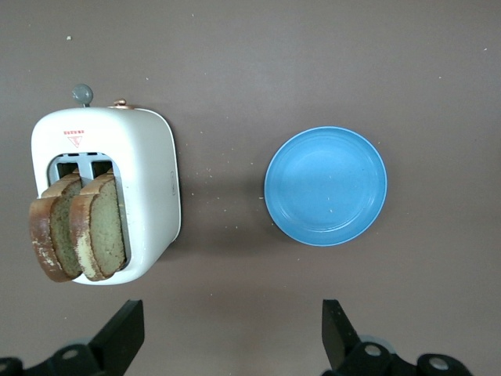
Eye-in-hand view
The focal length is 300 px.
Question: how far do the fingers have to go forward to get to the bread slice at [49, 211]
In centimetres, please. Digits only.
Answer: 13.6

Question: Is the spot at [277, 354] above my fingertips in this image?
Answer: no

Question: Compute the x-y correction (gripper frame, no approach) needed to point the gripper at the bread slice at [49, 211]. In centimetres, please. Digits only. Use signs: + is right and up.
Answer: [-19.1, 3.1]

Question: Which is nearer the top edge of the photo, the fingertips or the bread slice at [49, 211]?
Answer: the bread slice at [49, 211]

